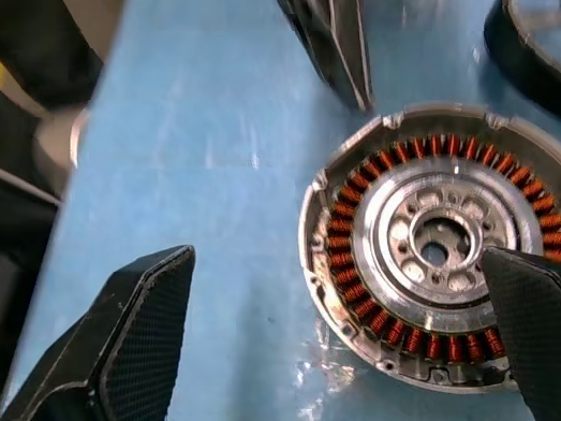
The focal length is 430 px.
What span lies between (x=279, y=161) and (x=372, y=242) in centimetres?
6.5

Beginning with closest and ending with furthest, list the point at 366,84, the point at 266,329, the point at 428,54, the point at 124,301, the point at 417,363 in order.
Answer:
the point at 124,301, the point at 366,84, the point at 417,363, the point at 266,329, the point at 428,54

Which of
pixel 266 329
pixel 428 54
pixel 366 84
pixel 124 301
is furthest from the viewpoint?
pixel 428 54

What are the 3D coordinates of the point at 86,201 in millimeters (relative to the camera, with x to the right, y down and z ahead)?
(-90, -4, 198)

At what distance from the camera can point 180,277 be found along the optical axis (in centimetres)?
9.1

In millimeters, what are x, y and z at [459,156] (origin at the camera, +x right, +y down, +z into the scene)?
(62, -18, 144)

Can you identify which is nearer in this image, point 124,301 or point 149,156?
point 124,301

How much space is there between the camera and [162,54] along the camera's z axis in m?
0.223

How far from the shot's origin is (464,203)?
13.7 centimetres

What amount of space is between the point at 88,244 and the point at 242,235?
7.1 centimetres

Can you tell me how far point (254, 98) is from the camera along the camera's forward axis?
200 millimetres

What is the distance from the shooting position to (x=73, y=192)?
0.201 m

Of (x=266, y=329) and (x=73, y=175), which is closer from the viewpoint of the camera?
(x=266, y=329)

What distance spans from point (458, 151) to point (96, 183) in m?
0.158

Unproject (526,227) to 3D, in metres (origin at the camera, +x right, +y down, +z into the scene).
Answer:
(0.078, 0.005, 0.132)

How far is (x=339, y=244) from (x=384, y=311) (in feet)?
0.084

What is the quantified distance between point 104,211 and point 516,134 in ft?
0.557

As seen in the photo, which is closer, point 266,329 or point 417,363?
point 417,363

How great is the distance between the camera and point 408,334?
0.127 m

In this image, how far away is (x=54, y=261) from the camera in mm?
189

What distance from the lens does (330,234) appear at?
14.2 centimetres

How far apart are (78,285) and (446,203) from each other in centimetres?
15.2

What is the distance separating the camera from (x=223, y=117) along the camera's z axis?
200mm
